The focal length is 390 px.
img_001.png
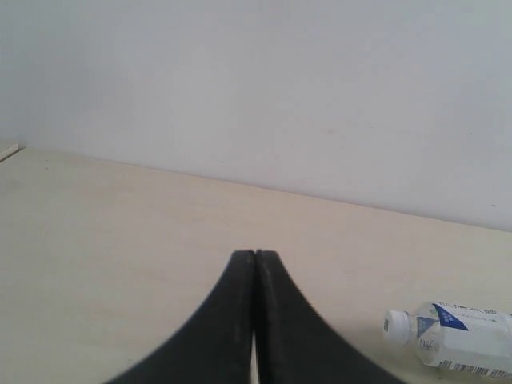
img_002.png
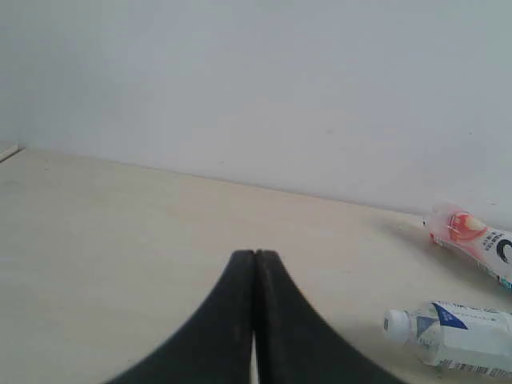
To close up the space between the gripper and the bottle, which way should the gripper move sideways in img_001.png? right
